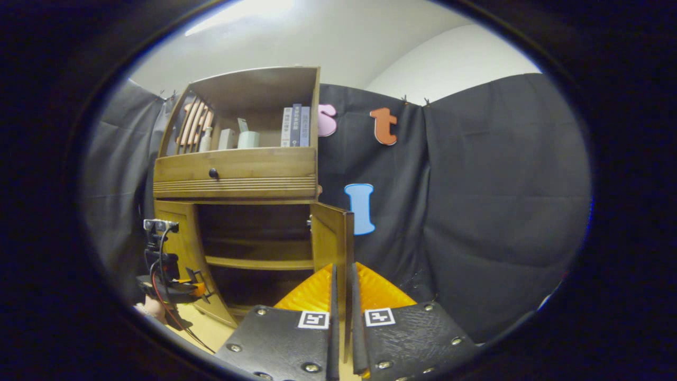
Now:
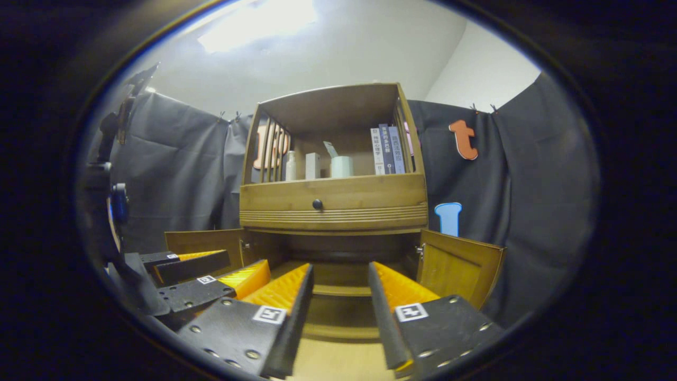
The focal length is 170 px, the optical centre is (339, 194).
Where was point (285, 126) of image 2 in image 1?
[210, 104]
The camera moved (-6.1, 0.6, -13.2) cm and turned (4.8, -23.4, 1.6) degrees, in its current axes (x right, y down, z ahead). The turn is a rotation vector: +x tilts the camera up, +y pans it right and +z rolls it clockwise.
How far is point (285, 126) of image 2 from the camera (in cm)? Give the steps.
In image 1: (210, 104)
Lens distortion: too large to triangulate
Estimated depth ≈ 86.0 cm
